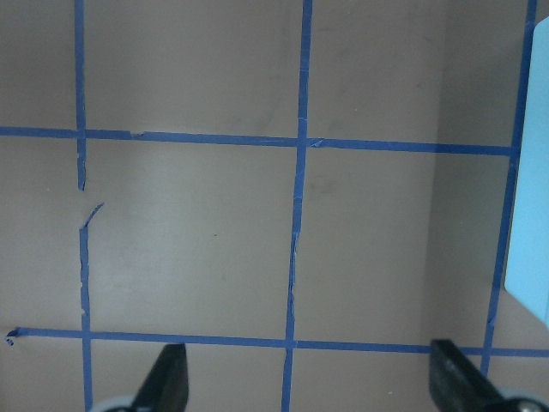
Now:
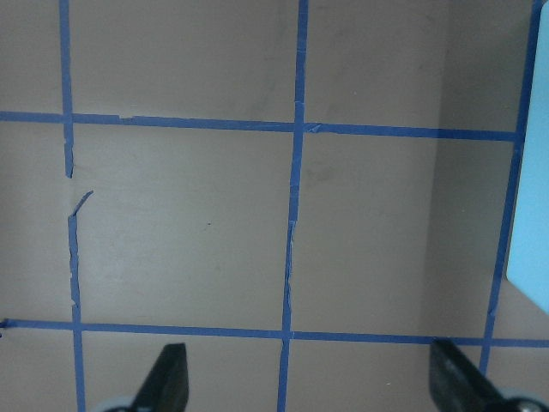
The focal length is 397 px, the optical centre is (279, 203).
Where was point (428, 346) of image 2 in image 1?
[429, 354]
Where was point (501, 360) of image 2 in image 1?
[500, 369]
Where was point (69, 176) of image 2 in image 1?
[82, 189]
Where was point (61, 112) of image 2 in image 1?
[74, 128]
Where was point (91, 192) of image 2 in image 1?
[102, 205]
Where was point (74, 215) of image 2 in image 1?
[85, 226]
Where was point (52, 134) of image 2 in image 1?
[66, 149]
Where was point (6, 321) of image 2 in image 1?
[17, 329]
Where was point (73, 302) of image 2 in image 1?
[83, 311]
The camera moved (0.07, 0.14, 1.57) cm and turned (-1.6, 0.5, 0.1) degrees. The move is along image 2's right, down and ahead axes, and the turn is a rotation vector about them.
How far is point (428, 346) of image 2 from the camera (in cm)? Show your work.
Same point in image 1: (429, 354)
Lens distortion: small
With the camera's turn undone = (429, 354) rotated by (1.6, -0.5, -0.1) degrees = (424, 341)
Disparity in y = 341 - 346 = -5 px, too small to triangulate
Estimated depth ~ 47.4 cm
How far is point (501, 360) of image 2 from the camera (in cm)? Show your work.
Same point in image 1: (500, 369)
Lens distortion: small
With the camera's turn undone = (500, 369) rotated by (1.6, -0.5, -0.1) degrees = (493, 355)
Disparity in x = 493 - 501 = -8 px, too small to triangulate
Estimated depth ~ 47.8 cm
